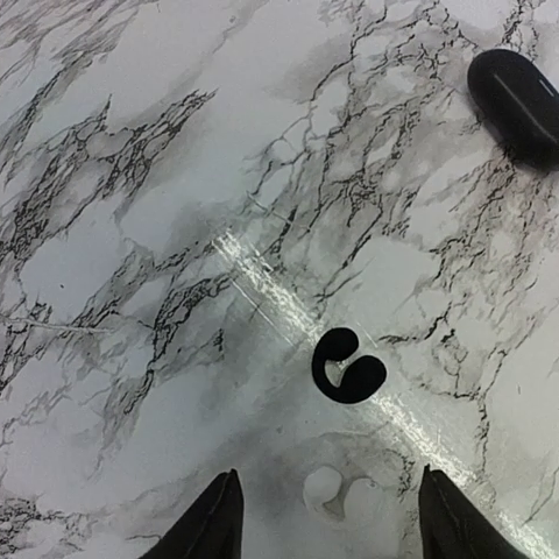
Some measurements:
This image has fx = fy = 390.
Prompt: To point the jaws dead-on at the black earbud, how much should they move horizontally and vertically in the gripper's frame? (Unit: millimeters) Return JSON. Use signs: + is right and down.
Response: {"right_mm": 11, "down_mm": -6}

Prompt: Teleop check — nudging the hand 20 mm forward, would it still be short of the black earbud? Return JSON.
Response: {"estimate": true}

